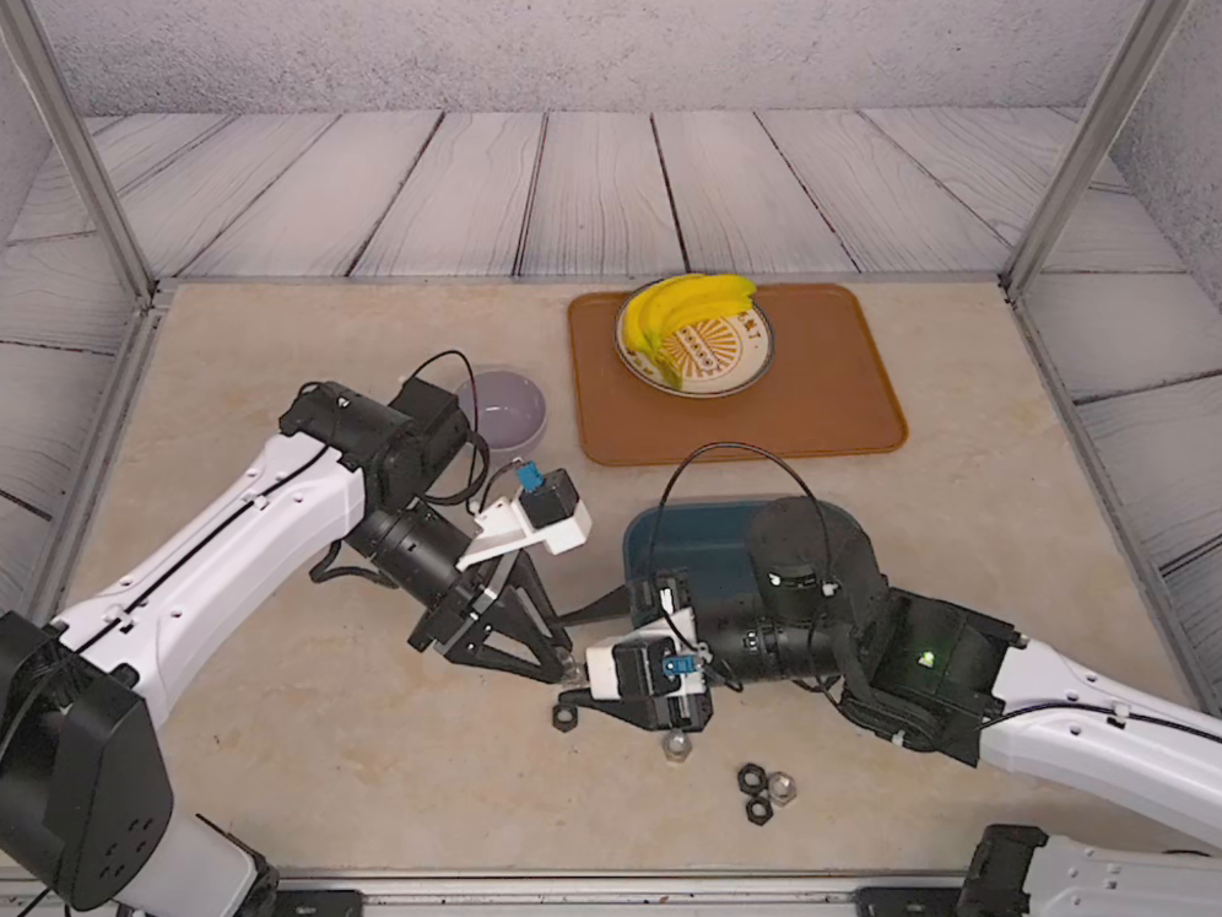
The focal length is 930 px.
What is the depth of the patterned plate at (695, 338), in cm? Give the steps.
Edge pixels: (695, 274), (695, 402)
True span ≈ 15.9 cm
Span in pixels = 402 - 274 = 128 px
Distance from the camera = focal length * true span / span in pixels = 930 * 15.9 / 128 = 115.5 cm
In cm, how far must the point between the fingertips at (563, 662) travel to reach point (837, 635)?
20.0
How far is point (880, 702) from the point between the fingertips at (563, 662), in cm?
21.6
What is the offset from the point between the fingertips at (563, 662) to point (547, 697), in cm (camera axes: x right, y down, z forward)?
-0.7, 10.9, 22.1
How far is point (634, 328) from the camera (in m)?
1.12
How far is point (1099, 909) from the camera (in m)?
0.58
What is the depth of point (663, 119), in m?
1.08
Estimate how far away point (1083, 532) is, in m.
1.00
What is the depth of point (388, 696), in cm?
88.5
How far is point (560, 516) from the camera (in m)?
0.62
